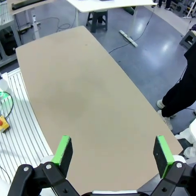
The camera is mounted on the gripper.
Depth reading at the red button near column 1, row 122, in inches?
29.9 in.
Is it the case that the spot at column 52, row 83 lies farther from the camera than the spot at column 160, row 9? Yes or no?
No.
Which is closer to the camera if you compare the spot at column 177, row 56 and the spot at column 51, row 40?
The spot at column 51, row 40.
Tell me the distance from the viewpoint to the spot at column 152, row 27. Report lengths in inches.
115.8 in.
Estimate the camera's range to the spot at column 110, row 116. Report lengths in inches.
30.4 in.
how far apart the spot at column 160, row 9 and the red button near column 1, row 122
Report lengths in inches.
185.9 in.
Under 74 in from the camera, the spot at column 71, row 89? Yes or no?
Yes.
